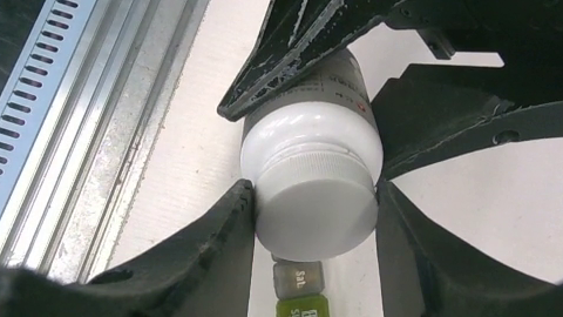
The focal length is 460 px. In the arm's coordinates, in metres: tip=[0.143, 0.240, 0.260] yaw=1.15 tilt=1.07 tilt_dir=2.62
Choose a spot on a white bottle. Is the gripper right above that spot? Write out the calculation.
White bottle: at (311, 144)
Where the gripper would land: (317, 191)
Offset right in the picture ≈ -0.005 m
Offset up in the picture ≈ 0.013 m
Picture right, in the arm's axes = (cos(yaw), sin(yaw)) = (cos(1.15), sin(1.15)) = (0.408, 0.913)
Picture up, in the arm's axes = (-sin(yaw), cos(yaw)) = (-0.913, 0.408)
Move = offset right × picture right + offset up × picture up = -0.005 × (0.408, 0.913) + 0.013 × (-0.913, 0.408) = (-0.014, 0.001) m
Target = tip + move = (0.143, 0.240) + (-0.014, 0.001) = (0.129, 0.241) m
Distance to move = √((-0.014)² + 0.001²) = 0.014 m
Lined up (within 0.02 m)? 0.014 < 0.02, so yes
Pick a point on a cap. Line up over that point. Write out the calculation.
Cap: at (316, 197)
Where the gripper would land: (317, 191)
Offset right in the picture ≈ -0.003 m
Offset up in the picture ≈ -0.003 m
Picture right, in the arm's axes = (cos(yaw), sin(yaw)) = (cos(1.15), sin(1.15)) = (0.408, 0.913)
Picture up, in the arm's axes = (-sin(yaw), cos(yaw)) = (-0.913, 0.408)
Move = offset right × picture right + offset up × picture up = -0.003 × (0.408, 0.913) + (-0.003) × (-0.913, 0.408) = (0.002, -0.004) m
Target = tip + move = (0.143, 0.240) + (0.002, -0.004) = (0.145, 0.236) m
Distance to move = √(0.002² + (-0.004)²) = 0.004 m
Lined up before moving (within 0.02 m)? 0.004 < 0.02, so yes
